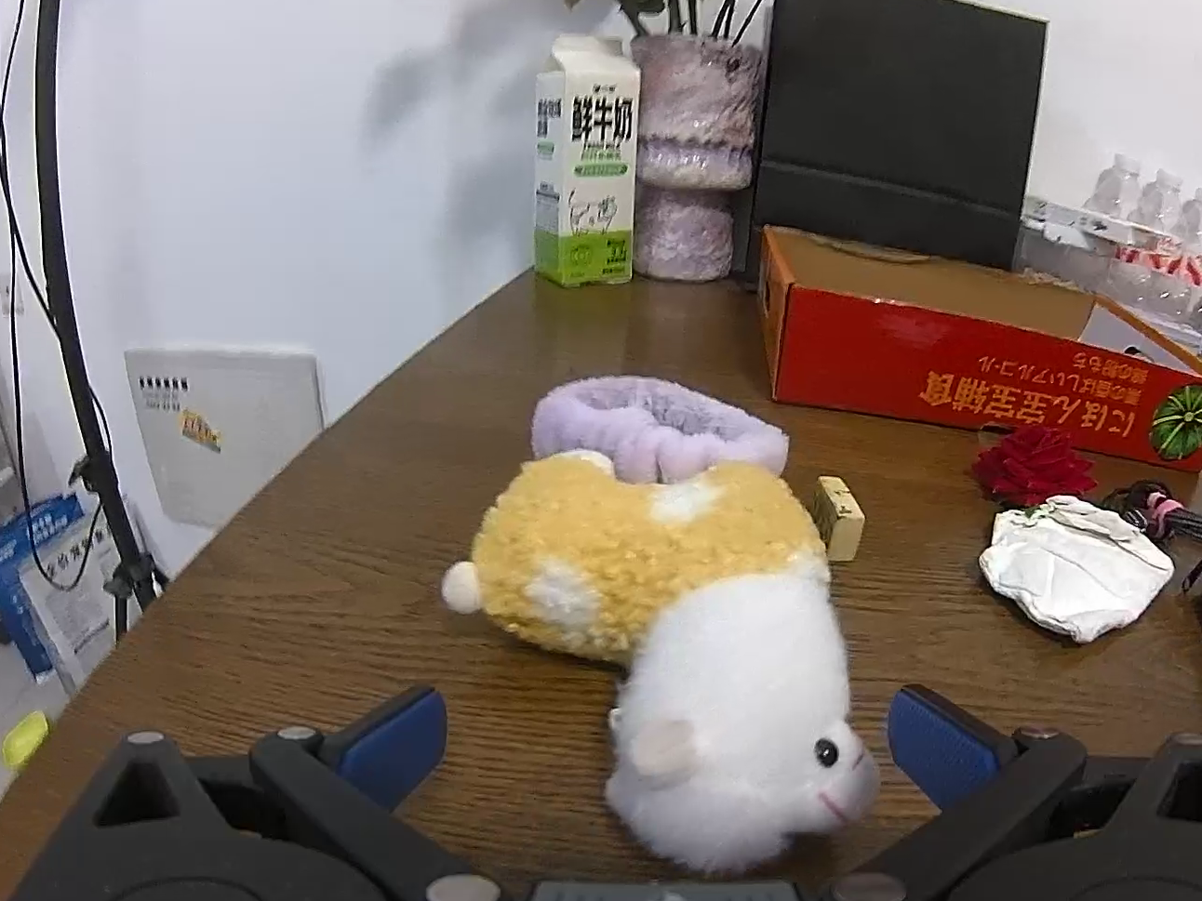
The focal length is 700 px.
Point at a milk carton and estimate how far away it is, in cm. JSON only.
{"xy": [584, 162], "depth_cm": 54.6}
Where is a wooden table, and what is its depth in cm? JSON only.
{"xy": [319, 571], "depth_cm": 24.1}
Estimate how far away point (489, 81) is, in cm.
65.3
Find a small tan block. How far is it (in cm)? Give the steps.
Location: (840, 506)
Edge pixels: (823, 476), (854, 559)
Span in pixels = sqrt((854 - 823)**2 + (559 - 476)**2) = 89 px
True span ~ 3.7 cm
Distance from the camera = focal length * true span / span in pixels = 700 * 3.7 / 89 = 29.1 cm
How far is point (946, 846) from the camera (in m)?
0.067
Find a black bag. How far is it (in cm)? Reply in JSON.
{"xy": [896, 106], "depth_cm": 53.2}
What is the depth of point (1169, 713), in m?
0.203
